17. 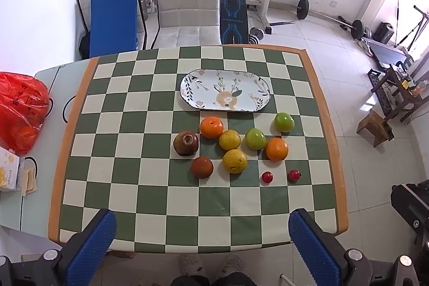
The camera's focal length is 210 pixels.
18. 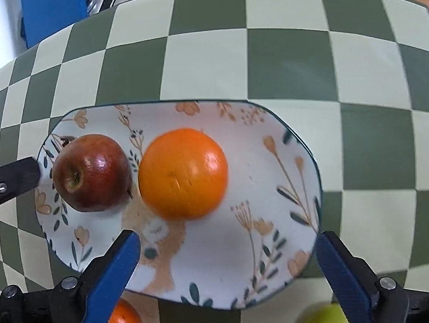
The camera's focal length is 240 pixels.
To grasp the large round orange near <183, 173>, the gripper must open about 60 mm.
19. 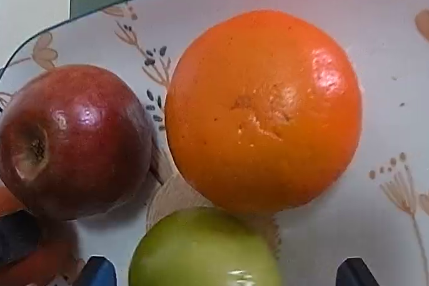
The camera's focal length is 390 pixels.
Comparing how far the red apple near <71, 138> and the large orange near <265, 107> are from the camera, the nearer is the large orange.
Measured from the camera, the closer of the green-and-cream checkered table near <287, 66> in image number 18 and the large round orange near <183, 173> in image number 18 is the large round orange.
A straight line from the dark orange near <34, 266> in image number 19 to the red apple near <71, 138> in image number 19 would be 72 mm long.
